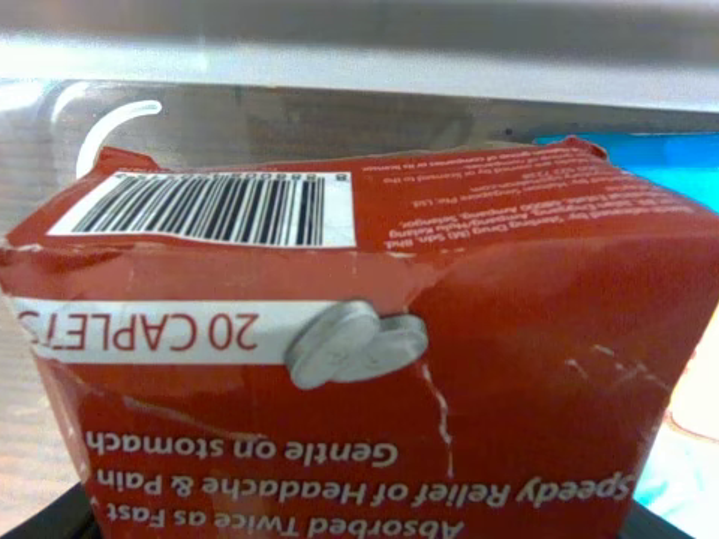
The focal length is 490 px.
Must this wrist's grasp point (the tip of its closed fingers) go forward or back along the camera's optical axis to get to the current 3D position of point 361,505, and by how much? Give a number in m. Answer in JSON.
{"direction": "back", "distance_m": 0.037}

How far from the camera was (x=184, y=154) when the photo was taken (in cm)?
12.1

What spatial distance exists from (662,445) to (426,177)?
10.5cm

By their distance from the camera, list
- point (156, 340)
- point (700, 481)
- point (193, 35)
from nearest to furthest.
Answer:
point (156, 340) < point (193, 35) < point (700, 481)

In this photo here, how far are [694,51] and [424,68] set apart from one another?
0.063 meters

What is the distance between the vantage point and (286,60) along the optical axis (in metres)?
0.113

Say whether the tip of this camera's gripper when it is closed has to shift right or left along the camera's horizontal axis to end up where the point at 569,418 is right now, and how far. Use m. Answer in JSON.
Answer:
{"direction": "right", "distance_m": 0.030}

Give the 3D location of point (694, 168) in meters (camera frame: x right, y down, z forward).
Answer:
(0.064, -0.020, 0.097)

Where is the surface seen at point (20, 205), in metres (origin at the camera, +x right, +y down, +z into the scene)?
(-0.091, -0.017, 0.124)

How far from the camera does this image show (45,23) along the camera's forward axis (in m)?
0.107

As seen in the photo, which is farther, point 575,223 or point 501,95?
point 501,95

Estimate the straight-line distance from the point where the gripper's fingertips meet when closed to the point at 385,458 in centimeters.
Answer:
4.3

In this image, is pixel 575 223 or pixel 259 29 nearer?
pixel 575 223

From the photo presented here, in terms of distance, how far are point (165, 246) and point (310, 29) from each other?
81 millimetres

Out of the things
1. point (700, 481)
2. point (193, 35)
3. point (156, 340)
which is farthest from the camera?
point (700, 481)

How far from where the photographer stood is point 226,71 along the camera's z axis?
114 millimetres

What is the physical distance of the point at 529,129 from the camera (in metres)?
0.123

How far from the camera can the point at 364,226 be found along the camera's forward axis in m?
0.055

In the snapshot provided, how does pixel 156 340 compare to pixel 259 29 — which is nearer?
pixel 156 340

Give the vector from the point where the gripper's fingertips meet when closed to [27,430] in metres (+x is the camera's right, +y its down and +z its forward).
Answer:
(-0.104, 0.020, 0.059)

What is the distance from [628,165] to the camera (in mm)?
98

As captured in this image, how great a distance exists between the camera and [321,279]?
5.0cm

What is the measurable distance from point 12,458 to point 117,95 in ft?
0.432

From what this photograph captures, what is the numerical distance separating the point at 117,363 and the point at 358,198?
0.111ft

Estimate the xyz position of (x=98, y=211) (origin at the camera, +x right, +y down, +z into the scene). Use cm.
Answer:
(-3.3, -0.7, 5.9)

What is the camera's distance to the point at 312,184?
66 millimetres

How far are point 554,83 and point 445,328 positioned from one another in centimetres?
9.3
